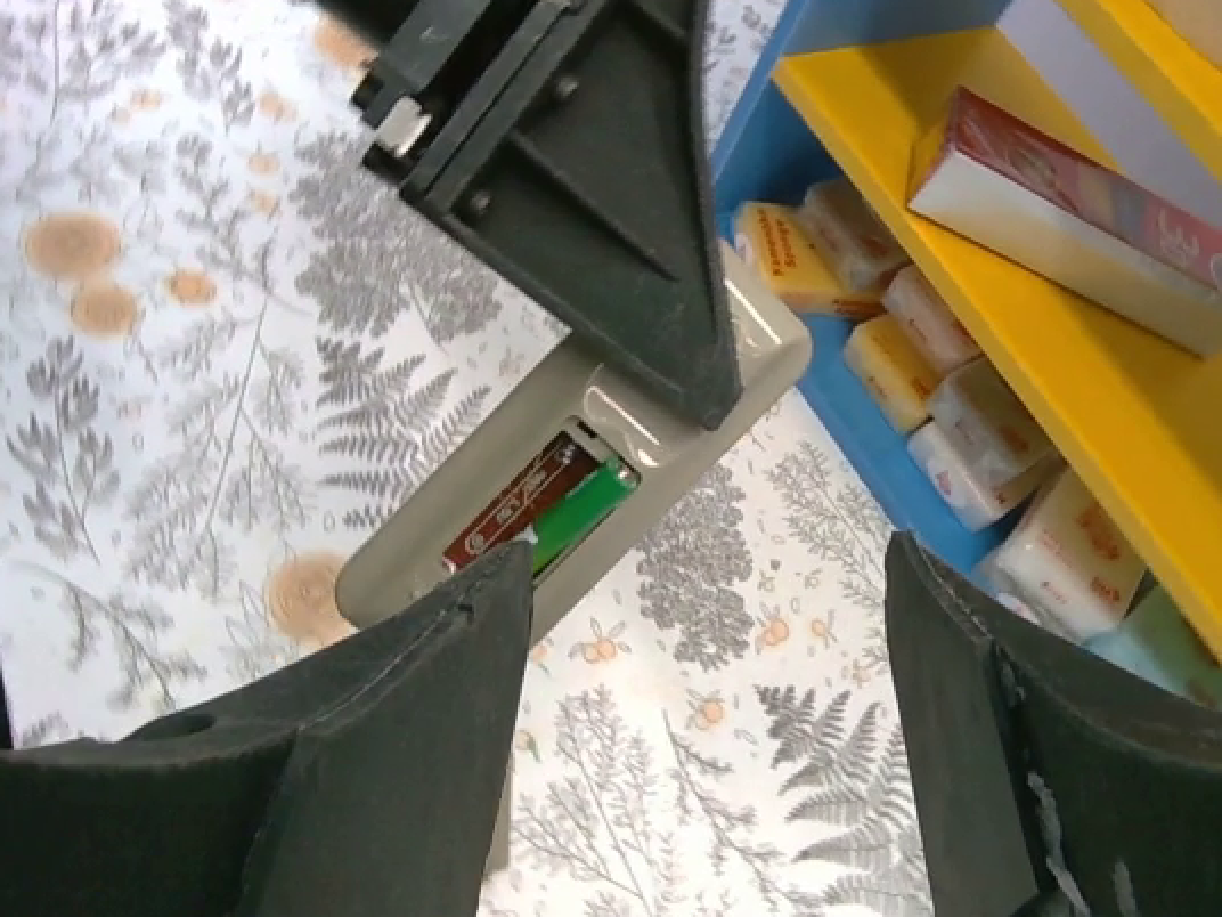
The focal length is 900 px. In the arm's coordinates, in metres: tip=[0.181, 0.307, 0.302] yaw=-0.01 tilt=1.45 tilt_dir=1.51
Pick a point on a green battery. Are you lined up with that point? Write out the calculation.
Green battery: pixel (612, 482)
Spot straight below the gripper: (466, 830)
Error right in the image: about -0.004 m
Error up in the image: about 0.044 m
Image right, in the arm's axes = (cos(yaw), sin(yaw)) = (cos(-0.01), sin(-0.01)) = (1.000, -0.010)
Image up, in the arm's axes = (-sin(yaw), cos(yaw)) = (0.010, 1.000)
Move = error right * image right + error up * image up = -0.004 * (1.000, -0.010) + 0.044 * (0.010, 1.000) = (-0.004, 0.044) m
New position = tip + move = (0.181, 0.307) + (-0.004, 0.044) = (0.177, 0.351) m
Length of the move = sqrt((-0.004)^2 + 0.044^2) = 0.044 m
Lined up (within 0.02 m)? 0.044 >= 0.02, so no
